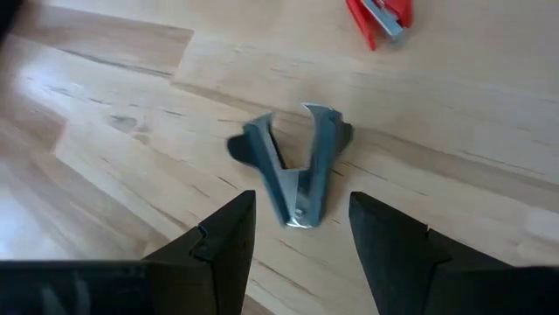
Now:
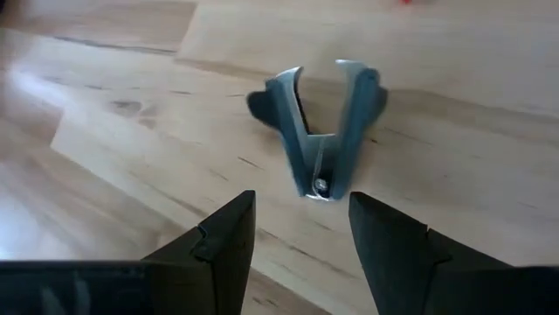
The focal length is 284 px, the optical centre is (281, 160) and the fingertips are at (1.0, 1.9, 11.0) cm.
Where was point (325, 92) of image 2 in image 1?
[300, 125]
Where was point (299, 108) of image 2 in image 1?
[274, 147]
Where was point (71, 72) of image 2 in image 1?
[76, 84]
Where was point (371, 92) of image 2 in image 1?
[333, 132]
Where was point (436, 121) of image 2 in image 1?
[389, 158]
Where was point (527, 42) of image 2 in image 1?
[468, 96]
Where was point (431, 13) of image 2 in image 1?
[395, 62]
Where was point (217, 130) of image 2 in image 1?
[202, 151]
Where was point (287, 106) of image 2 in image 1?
[264, 145]
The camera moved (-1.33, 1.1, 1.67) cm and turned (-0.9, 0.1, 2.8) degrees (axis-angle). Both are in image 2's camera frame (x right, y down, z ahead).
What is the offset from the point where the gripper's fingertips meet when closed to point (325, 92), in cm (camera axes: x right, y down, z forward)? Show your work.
In image 1: (300, 125)
Lens distortion: small
Corrected for the turn = (300, 125) rotated by (0.9, -0.1, -2.8) degrees = (298, 120)
Shift in y = 120 - 92 = 28 px
Pixels from centre = 120 - 160 = -40 px
Depth = (focal length * move down - pixels from centre * move ahead) / shift = (284 * 1.1 - (-40) * 1.67) / 28 = (312.4 - (-66.8)) / 28 = 379.2 / 28 = 13.5 cm
Right of the camera = (x - centre x) * depth / focal length = (325 - 281) * 13.5 / 284 = 2.1 cm
Down from the camera = (y - centre y) * depth / focal length = (92 - 160) * 13.5 / 284 = -3.2 cm
Offset = (right, down, depth) - fingertips = (2.1, -3.2, 13.5) - (1.0, 1.9, 11.0) = (1.1, -5.1, 2.5) cm
Between the fingers? no
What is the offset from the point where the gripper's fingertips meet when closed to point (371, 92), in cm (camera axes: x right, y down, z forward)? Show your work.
In image 1: (333, 132)
Lens distortion: small
Corrected for the turn = (333, 132) rotated by (0.9, -0.1, -2.8) degrees = (331, 125)
Shift in x = 331 - 371 = -40 px
Pixels from centre = 331 - 281 = 50 px
Depth = (focal length * move right - pixels from centre * move ahead) / shift = (284 * (-1.33) - 50 * 1.67) / (-40) = (-377.72 - 83.5) / (-40) = -461.22 / (-40) = 11.5 cm
Right of the camera = (x - centre x) * depth / focal length = (371 - 281) * 11.5 / 284 = 3.6 cm
Down from the camera = (y - centre y) * depth / focal length = (92 - 160) * 11.5 / 284 = -2.8 cm
Offset = (right, down, depth) - fingertips = (3.6, -2.8, 11.5) - (1.0, 1.9, 11.0) = (2.6, -4.7, 0.5) cm
Between the fingers? no
